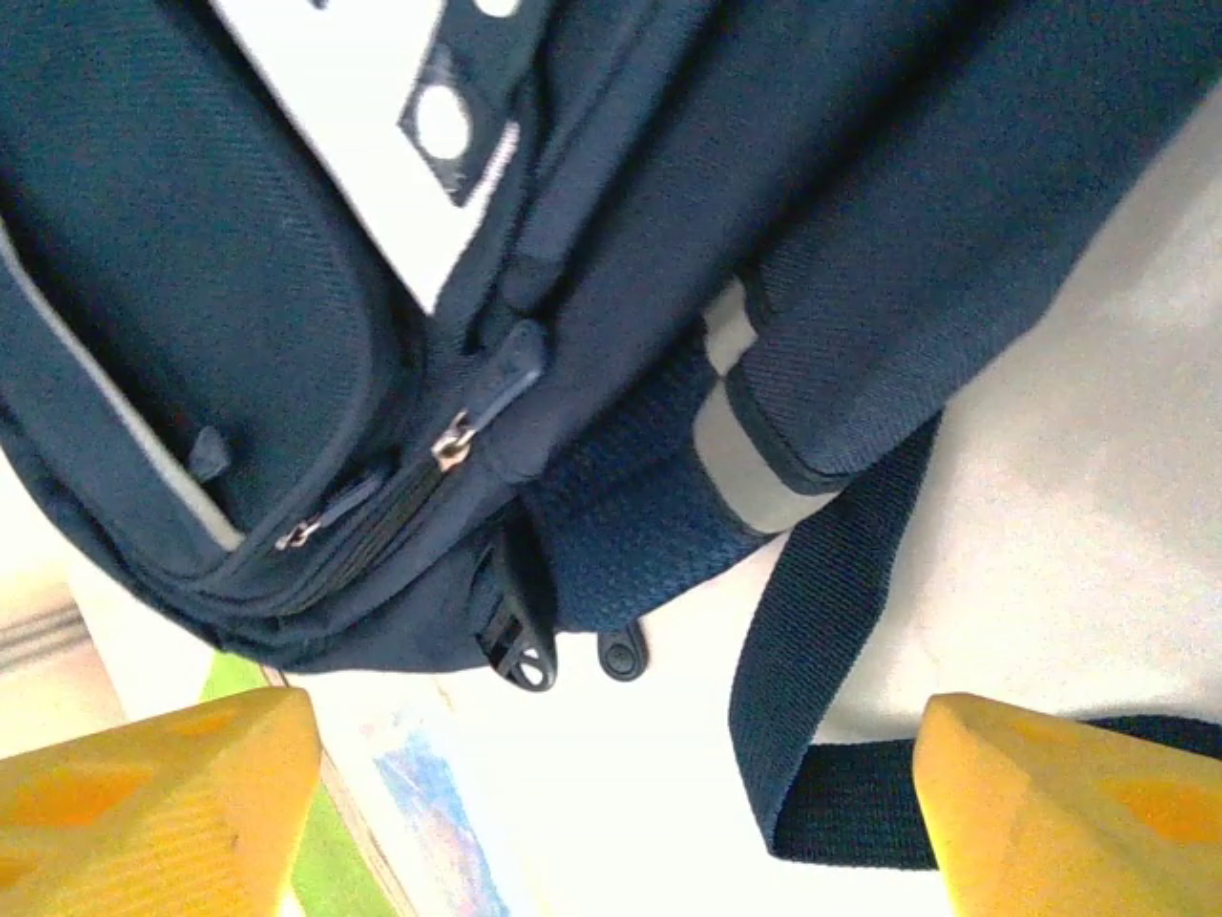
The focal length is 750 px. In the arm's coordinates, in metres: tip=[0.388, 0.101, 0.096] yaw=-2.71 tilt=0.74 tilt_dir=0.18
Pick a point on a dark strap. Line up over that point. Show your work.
Dark strap: at (821, 633)
Where the gripper would land: (854, 558)
Error right in the image ~ -0.004 m
Error up in the image ~ -0.016 m
Image right, in the arm's axes = (cos(yaw), sin(yaw)) = (cos(-2.71), sin(-2.71)) = (-0.908, -0.418)
Image up, in the arm's axes = (-sin(yaw), cos(yaw)) = (0.418, -0.908)
Move = error right * image right + error up * image up = -0.004 * (-0.908, -0.418) + (-0.016) * (0.418, -0.908) = (-0.003, 0.016) m
Goal = tip + move = (0.388, 0.101) + (-0.003, 0.016) = (0.385, 0.117) m
Length of the move = sqrt((-0.003)**2 + 0.016**2) = 0.016 m
Already lined up (within 0.02 m)? 0.016 < 0.02, so yes
